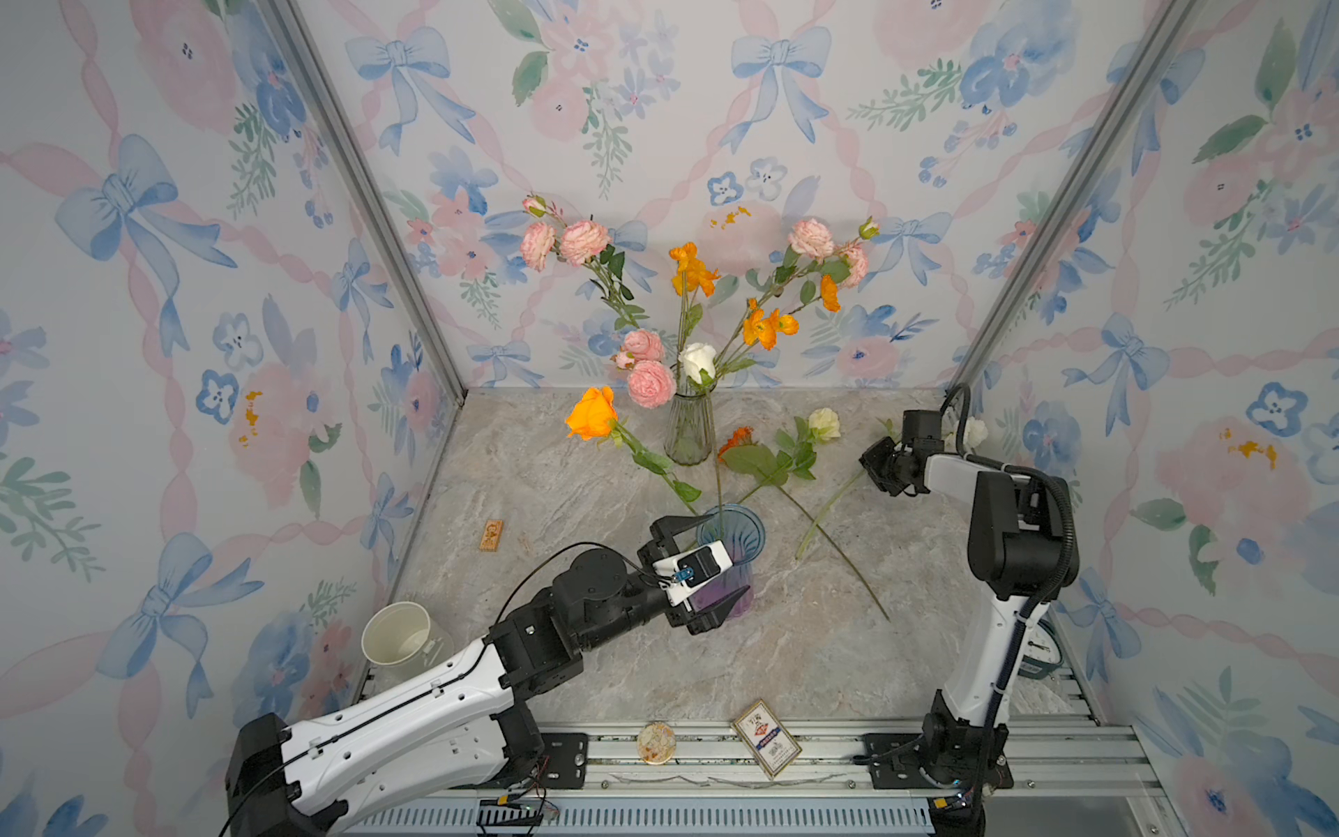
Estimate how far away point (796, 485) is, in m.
1.072
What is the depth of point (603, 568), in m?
0.517
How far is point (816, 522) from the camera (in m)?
1.012
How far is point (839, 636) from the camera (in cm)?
87.9
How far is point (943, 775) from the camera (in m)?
0.696
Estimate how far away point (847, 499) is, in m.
1.053
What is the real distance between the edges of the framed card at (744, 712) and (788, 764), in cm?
8.9
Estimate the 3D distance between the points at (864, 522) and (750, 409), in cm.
35.9
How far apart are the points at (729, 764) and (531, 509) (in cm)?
56.7
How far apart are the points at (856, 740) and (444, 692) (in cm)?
61.7
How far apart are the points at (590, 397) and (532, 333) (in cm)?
57.8
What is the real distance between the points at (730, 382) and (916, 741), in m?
0.799
